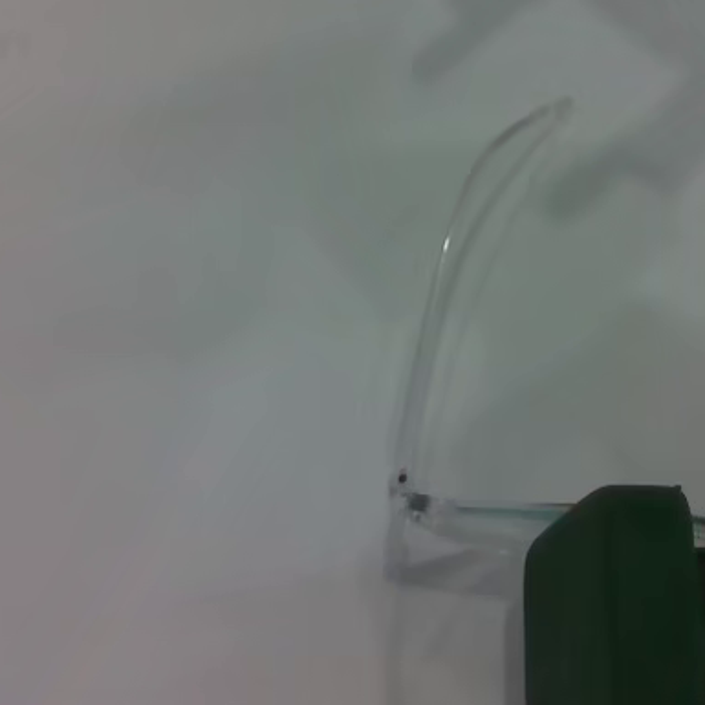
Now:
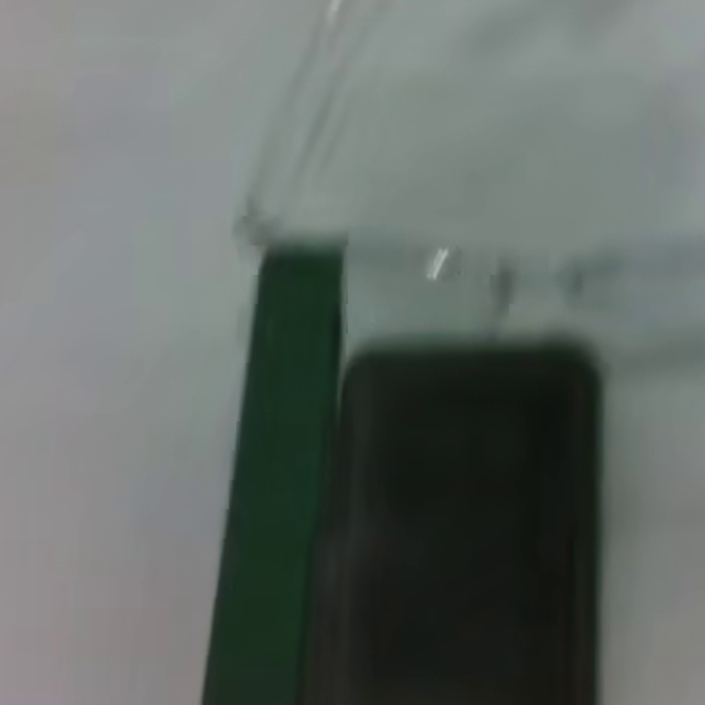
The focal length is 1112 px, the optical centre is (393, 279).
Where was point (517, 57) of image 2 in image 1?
[624, 265]
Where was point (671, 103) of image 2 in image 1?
out of view
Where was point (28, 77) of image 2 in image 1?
[131, 325]
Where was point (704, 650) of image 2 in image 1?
out of view
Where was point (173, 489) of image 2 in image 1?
out of view
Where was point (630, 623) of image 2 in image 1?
out of view
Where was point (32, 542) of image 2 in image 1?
out of view
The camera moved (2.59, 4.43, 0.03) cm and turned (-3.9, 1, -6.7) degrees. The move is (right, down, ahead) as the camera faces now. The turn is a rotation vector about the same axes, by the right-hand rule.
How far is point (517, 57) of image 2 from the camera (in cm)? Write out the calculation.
In image 1: (624, 265)
Lens distortion: small
Without the rotation = (624, 265) rotated by (3.9, -1, 6.7) degrees = (609, 215)
Disparity in y = 215 - 57 = 158 px
Pixels from centre = 215 - 279 = -64 px
Depth = (focal length * move down - pixels from centre * move ahead) / disparity = (1112 * 4.43 - (-64) * 0.03) / 158 = (4926.16 - (-1.92)) / 158 = 4928.08 / 158 = 31.2 cm
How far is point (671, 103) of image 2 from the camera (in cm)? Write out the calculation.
In image 1: out of view, so can't triangulate
Depth by eye ~ 29.5 cm
